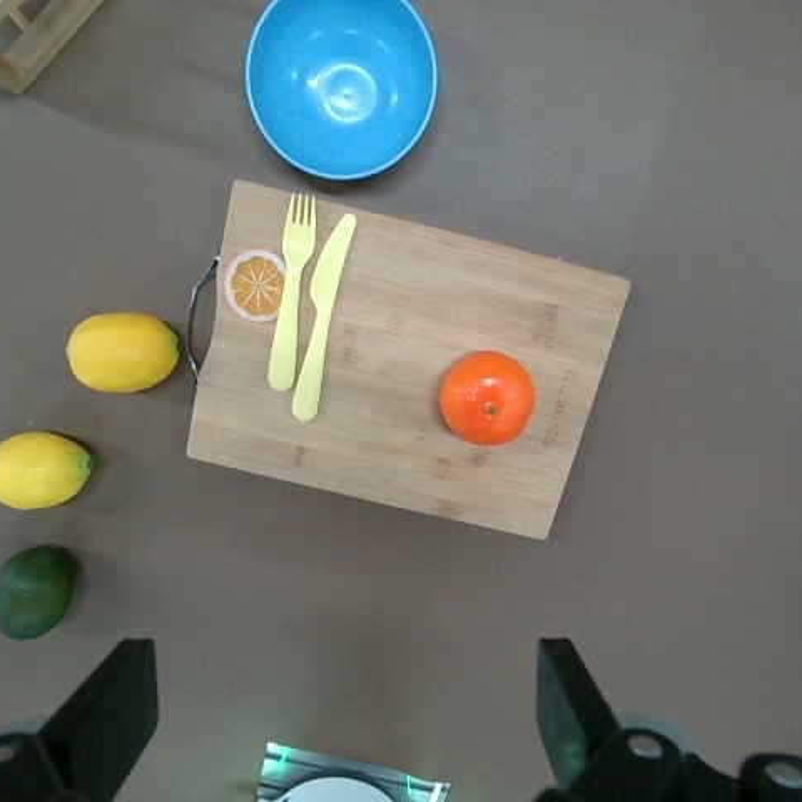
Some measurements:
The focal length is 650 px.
<question>To wedge a folded napkin into the gap between the yellow knife at x=323, y=318 and the orange at x=485, y=398, which side of the yellow knife at x=323, y=318 should it go against, from the camera's view: left or right?</question>
<answer>right</answer>
<question>If the gripper were lined up over the orange at x=485, y=398 but meant to reach the yellow knife at x=323, y=318, which way should it shift in the image, right or left?</question>
<answer>left</answer>
